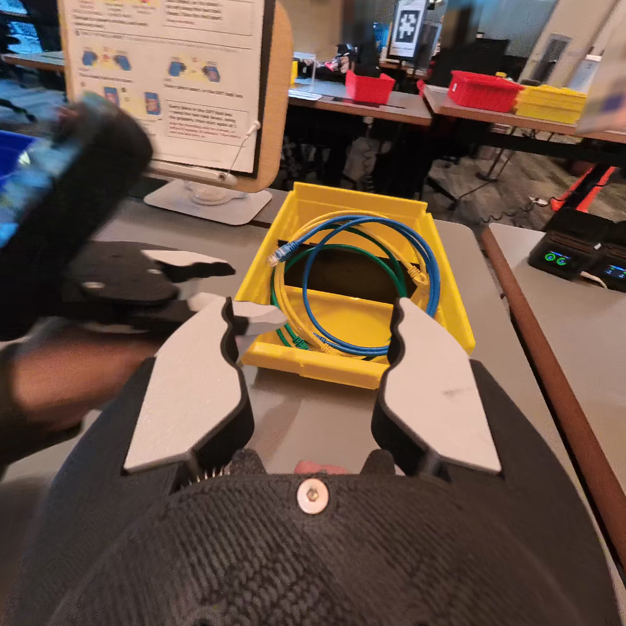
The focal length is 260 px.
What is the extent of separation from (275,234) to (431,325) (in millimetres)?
259

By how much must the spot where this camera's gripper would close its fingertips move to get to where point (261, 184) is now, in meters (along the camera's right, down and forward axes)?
(-0.081, -0.194, 0.269)

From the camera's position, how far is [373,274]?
0.353 m

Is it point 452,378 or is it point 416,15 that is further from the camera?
point 416,15

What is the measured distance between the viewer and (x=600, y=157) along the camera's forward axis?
52.59 inches

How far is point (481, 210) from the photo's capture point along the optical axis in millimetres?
2338

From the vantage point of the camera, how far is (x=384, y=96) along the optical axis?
140.0 cm

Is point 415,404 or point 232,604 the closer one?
point 232,604

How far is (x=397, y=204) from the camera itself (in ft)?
1.357

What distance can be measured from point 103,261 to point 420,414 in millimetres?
186

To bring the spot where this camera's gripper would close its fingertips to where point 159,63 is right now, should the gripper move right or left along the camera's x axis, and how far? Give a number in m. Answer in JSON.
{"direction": "left", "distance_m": 0.217}

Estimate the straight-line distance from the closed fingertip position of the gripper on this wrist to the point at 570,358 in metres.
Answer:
0.390

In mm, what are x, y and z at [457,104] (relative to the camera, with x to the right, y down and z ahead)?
(739, -1063, 1339)

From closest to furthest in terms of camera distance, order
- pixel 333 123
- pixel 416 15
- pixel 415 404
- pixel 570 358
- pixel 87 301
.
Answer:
pixel 415 404 < pixel 87 301 < pixel 570 358 < pixel 333 123 < pixel 416 15

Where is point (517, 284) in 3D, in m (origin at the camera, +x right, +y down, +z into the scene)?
(0.342, -0.047, 0.440)

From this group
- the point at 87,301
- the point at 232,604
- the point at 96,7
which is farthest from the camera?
the point at 96,7

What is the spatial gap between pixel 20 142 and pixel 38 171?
56.2 centimetres

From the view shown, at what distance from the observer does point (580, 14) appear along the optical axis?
465.9 cm

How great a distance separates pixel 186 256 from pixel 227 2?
0.379 m

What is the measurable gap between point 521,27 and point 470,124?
247.11 inches

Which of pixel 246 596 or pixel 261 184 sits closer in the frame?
pixel 246 596

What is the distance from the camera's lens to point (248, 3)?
0.344 meters

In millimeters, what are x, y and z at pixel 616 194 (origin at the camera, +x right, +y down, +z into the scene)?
(3456, -1354, 2992)

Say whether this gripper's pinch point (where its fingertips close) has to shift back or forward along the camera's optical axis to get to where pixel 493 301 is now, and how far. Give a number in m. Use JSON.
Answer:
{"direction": "forward", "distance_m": 0.281}

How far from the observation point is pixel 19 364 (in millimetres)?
136

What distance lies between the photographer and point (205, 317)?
0.352 ft

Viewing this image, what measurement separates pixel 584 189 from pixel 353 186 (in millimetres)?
1531
